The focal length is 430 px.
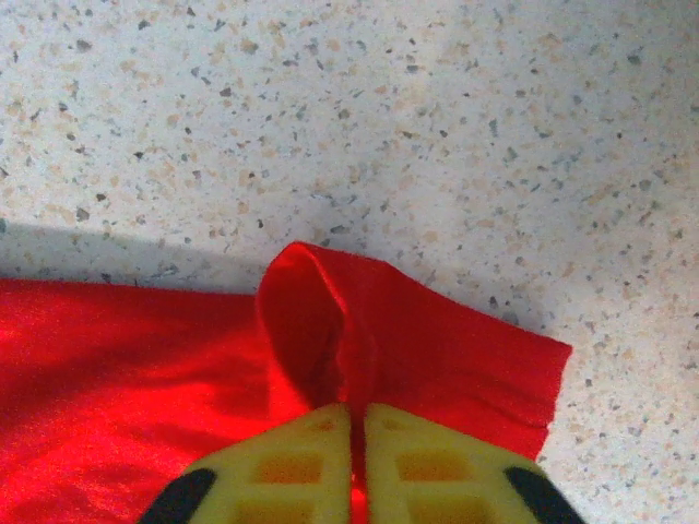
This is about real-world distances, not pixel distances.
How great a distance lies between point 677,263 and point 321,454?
119 mm

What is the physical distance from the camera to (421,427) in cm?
7.8

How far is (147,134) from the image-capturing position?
10.8 centimetres

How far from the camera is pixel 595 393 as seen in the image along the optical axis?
4.94 inches

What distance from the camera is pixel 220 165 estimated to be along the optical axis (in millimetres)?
110

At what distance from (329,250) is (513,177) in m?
0.055

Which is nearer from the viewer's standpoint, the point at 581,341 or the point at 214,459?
the point at 214,459

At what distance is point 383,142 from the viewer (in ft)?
0.374

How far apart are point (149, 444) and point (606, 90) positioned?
6.22 inches

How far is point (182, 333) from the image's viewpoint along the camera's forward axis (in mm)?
111

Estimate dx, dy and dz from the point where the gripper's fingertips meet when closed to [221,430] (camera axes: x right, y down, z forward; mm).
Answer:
(-36, 9, 21)

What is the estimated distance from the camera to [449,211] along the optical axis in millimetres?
117

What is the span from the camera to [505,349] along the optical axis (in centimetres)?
11.7

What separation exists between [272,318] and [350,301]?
21 millimetres

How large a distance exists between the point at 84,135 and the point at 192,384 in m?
0.069

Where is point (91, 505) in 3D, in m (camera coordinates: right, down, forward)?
(-0.068, 0.063, 0.111)

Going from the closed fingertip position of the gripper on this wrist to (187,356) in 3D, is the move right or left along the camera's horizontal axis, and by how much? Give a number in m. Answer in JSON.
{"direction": "left", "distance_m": 0.044}

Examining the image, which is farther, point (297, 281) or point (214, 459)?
point (297, 281)

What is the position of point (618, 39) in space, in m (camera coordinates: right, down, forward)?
(0.074, -0.063, 0.118)

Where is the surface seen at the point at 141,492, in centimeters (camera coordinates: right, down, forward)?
(-5.6, 6.0, 11.2)

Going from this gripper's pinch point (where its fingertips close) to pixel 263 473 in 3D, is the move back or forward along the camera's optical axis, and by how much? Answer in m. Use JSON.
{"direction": "back", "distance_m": 0.023}

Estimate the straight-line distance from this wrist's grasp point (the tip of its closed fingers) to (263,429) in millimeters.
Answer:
33

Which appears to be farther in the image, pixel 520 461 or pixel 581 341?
pixel 581 341

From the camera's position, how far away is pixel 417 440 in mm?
73

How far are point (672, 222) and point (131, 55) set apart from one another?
15.5 cm
